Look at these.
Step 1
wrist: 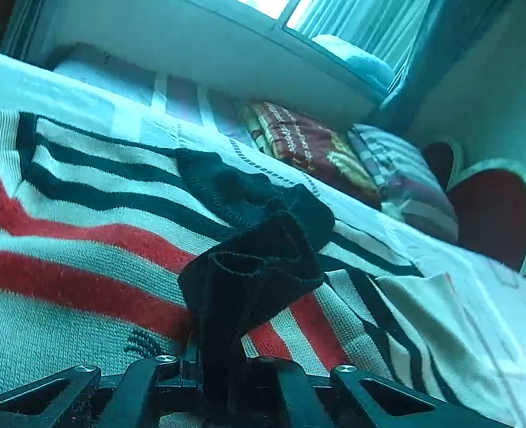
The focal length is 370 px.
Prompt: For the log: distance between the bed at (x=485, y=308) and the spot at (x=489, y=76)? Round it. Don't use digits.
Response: two hundred sixteen centimetres

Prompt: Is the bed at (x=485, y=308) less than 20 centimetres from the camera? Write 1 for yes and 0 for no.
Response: 0

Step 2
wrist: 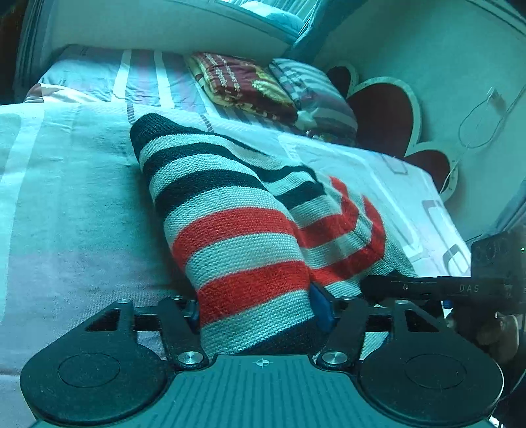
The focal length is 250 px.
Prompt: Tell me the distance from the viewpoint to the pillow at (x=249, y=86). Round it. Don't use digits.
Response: one hundred seven centimetres

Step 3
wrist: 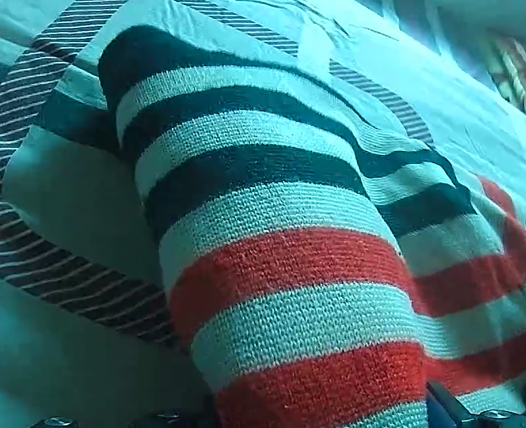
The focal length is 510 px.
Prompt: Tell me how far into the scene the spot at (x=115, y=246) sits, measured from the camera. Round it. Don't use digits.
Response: twenty centimetres

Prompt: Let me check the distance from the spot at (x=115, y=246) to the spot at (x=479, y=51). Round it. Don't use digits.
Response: one hundred seventy-eight centimetres

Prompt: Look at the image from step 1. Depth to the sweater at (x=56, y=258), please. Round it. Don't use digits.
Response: thirteen centimetres

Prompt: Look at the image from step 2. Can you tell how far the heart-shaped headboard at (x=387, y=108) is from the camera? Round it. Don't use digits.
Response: one hundred forty-four centimetres

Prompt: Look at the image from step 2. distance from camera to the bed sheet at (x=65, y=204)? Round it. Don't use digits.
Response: fourteen centimetres

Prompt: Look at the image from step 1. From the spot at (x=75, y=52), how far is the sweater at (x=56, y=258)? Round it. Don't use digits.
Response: one hundred forty-four centimetres

